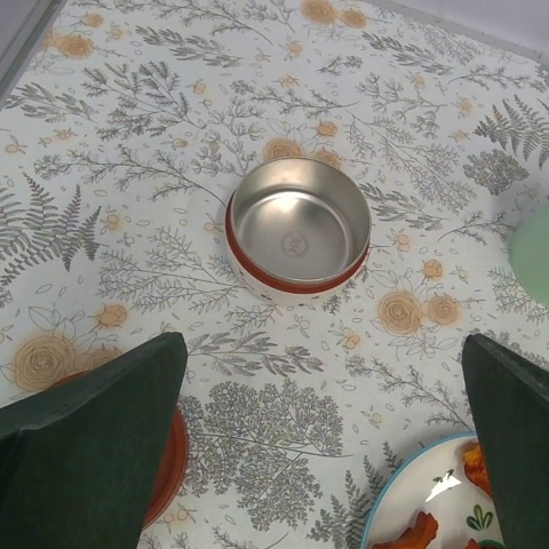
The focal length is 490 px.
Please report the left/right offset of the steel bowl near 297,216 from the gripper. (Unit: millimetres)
Left 28mm
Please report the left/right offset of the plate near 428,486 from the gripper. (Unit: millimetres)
Right 75mm
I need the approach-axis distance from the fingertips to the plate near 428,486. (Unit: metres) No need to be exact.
0.04m
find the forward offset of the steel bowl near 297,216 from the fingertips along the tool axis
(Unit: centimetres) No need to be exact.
24cm
